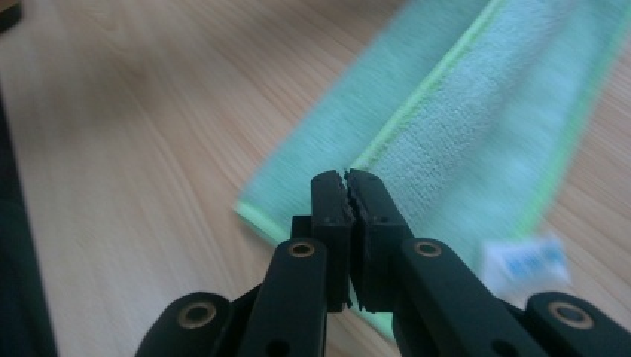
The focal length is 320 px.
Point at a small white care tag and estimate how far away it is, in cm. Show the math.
Position in the image: (527, 262)
Endpoints: (519, 240), (525, 290)
Apparent size = √((525 − 519)² + (290 − 240)²) = 50 px
Actual size ≈ 2.1 cm
Distance = focal length × actual size / apparent size = 320 × 2.1 / 50 = 13.4 cm
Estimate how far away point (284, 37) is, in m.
0.23
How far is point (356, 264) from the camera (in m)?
0.08
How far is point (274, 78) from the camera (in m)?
0.21
